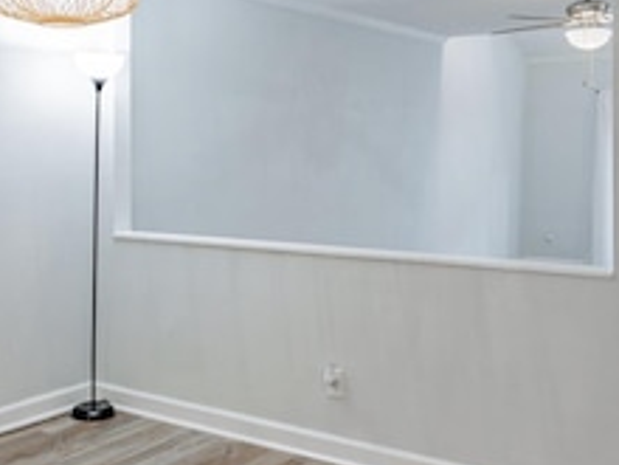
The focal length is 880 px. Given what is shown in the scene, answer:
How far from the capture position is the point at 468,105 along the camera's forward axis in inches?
371

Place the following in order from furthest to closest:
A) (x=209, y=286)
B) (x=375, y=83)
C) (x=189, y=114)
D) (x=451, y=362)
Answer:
(x=375, y=83) > (x=189, y=114) > (x=209, y=286) > (x=451, y=362)

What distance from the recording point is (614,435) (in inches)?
132

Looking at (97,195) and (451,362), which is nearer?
(451,362)

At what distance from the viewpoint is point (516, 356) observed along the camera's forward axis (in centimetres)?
352

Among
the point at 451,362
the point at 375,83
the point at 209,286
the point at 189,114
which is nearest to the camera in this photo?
the point at 451,362

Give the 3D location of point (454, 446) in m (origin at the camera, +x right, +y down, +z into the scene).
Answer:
(0.56, 0.83, 3.71)

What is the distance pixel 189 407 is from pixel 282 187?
7.36ft

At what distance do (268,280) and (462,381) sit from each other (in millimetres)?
1003

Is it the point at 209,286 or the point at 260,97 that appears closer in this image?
the point at 209,286

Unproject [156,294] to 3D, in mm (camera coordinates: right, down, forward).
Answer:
(-794, 305, 4509)

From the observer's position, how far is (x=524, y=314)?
3.49 m

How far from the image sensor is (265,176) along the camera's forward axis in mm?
6086

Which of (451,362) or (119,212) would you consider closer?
(451,362)

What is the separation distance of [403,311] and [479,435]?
0.55 m

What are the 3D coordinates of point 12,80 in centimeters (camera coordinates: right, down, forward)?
(-144, -73, 406)

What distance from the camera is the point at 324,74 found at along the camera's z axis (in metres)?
6.78

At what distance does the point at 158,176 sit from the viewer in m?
5.14

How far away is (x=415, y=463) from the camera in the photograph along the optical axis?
3.80 metres

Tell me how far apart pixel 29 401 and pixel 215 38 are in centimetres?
251

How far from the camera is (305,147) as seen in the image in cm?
655

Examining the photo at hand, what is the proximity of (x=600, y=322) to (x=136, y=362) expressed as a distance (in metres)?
2.33

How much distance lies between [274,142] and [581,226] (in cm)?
563
